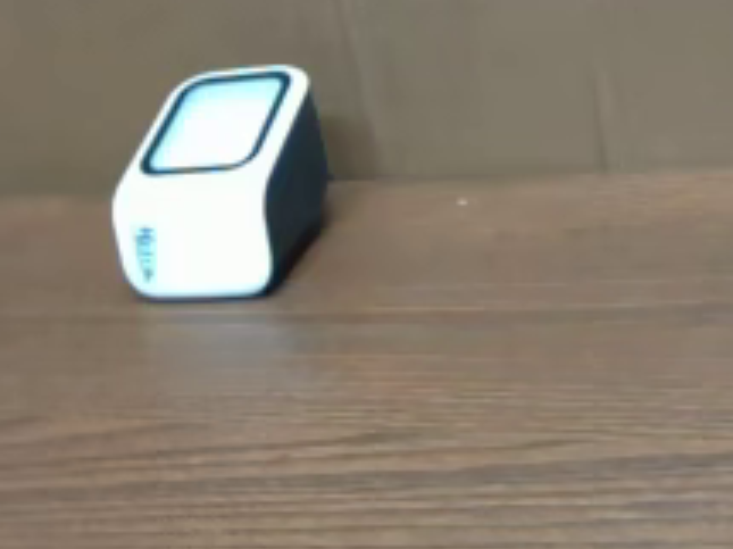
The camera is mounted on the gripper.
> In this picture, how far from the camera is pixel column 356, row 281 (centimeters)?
58
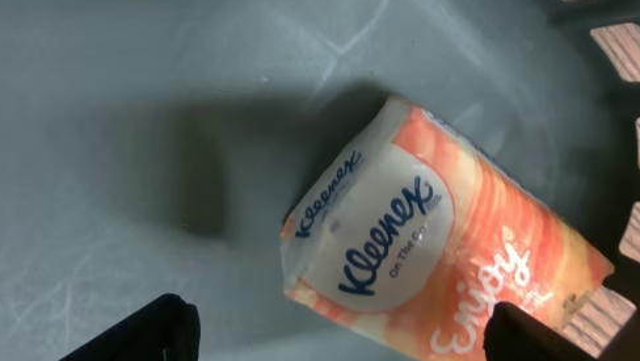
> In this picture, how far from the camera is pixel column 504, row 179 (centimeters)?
10
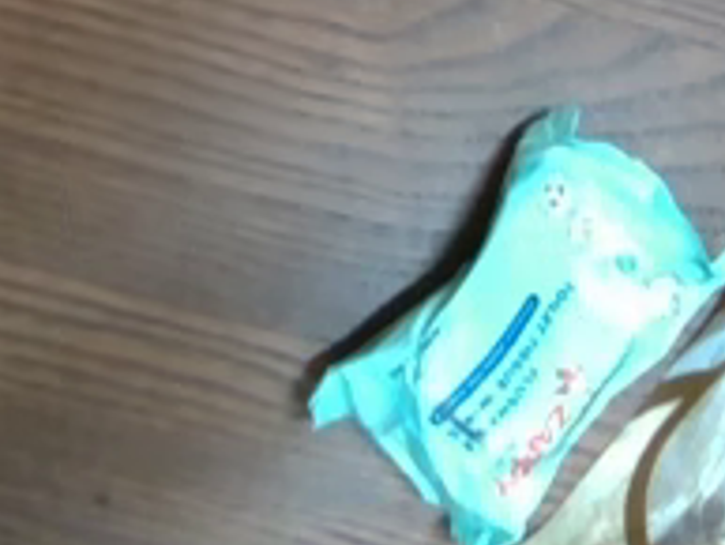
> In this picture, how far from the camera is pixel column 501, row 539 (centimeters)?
37
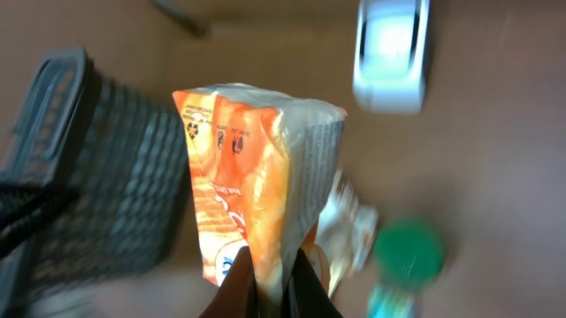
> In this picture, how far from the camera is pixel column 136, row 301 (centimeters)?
68
